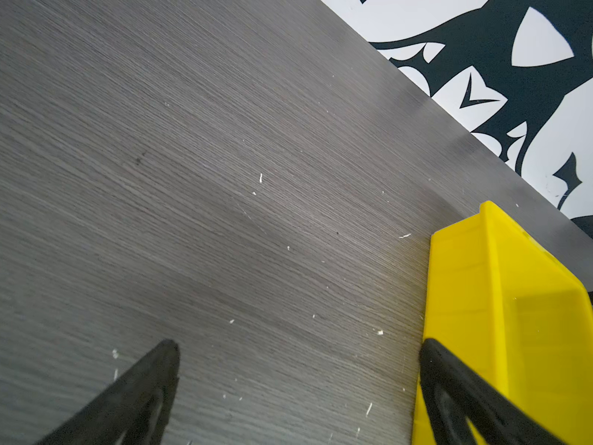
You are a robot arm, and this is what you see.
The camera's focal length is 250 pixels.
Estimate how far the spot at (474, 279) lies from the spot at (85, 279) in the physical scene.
310 mm
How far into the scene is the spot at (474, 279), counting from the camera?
238 mm
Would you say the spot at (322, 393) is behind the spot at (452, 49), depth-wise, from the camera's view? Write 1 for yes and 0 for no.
0
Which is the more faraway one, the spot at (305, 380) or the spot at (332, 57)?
The spot at (332, 57)
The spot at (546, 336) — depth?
302 mm
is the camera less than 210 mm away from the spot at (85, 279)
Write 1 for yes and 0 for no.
1
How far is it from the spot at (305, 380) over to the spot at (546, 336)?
311 mm
